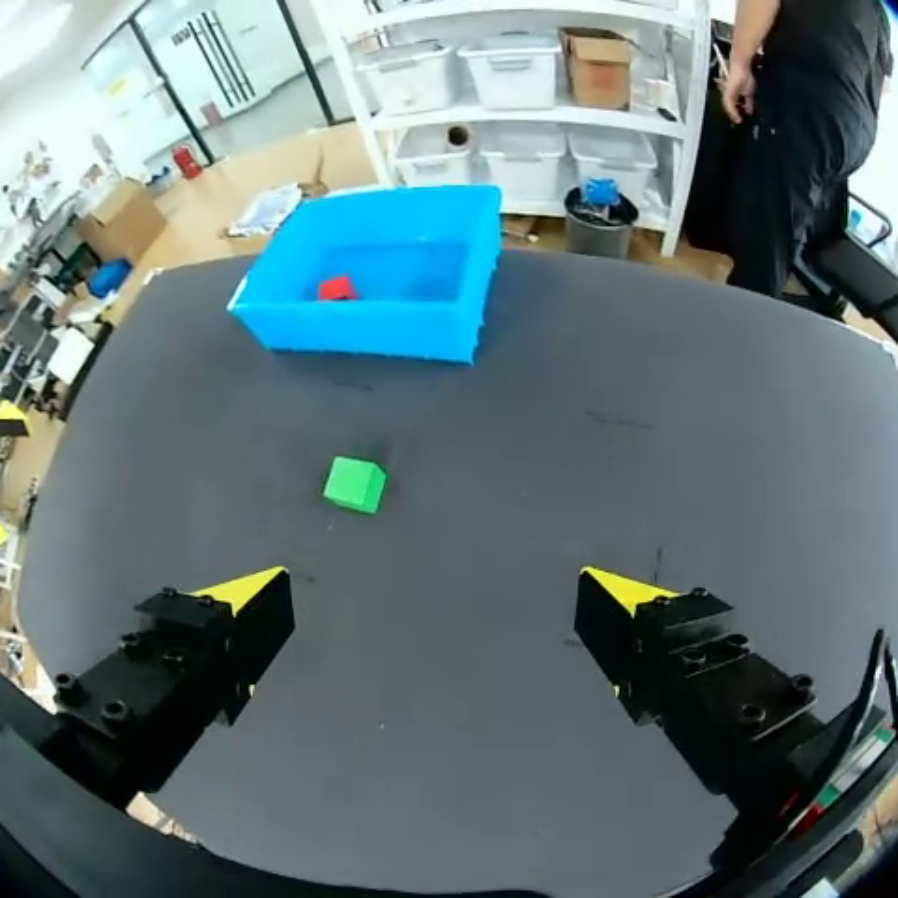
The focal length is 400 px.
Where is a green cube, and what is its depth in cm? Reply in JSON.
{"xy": [354, 485], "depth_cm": 25.7}
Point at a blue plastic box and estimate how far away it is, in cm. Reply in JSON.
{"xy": [418, 247], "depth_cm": 38.6}
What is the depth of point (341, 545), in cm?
27.0
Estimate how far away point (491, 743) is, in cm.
19.6
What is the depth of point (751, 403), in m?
0.257
